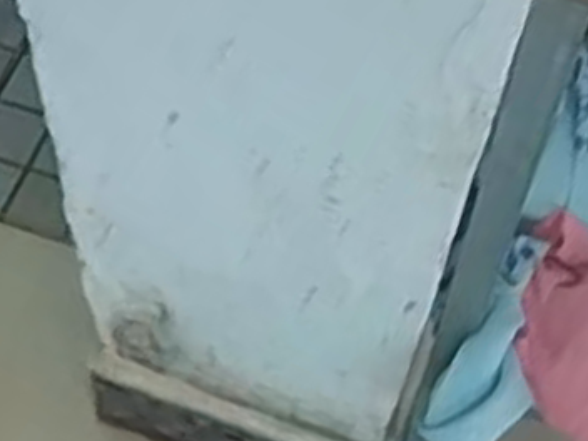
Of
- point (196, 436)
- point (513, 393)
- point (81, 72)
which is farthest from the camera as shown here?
point (196, 436)

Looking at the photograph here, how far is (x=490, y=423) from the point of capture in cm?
76.1

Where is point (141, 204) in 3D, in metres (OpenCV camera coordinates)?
(-0.100, -0.010, 0.766)

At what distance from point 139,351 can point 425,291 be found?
0.340 metres

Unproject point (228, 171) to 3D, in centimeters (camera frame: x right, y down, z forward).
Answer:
(-3.9, -2.9, 68.7)

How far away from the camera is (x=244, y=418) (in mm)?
1016

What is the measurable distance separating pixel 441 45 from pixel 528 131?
8.6cm

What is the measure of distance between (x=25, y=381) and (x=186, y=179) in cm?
56.3

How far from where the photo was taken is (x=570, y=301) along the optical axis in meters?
0.752

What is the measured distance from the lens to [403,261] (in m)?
0.710

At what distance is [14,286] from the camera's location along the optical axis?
4.050ft

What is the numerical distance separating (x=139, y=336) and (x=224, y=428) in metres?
0.142

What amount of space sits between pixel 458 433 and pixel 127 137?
28.7 cm

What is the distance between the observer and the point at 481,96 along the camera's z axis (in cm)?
56.1

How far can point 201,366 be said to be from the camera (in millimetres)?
975

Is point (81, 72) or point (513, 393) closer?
point (81, 72)

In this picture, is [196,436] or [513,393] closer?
[513,393]

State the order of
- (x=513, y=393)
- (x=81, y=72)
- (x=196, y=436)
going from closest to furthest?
1. (x=81, y=72)
2. (x=513, y=393)
3. (x=196, y=436)

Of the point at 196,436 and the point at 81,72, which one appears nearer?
the point at 81,72

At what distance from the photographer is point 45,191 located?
4.266ft

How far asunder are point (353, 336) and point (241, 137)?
0.227m

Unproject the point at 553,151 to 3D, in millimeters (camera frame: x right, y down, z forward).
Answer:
(172, -46, 791)

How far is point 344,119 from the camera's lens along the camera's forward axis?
60.3 cm
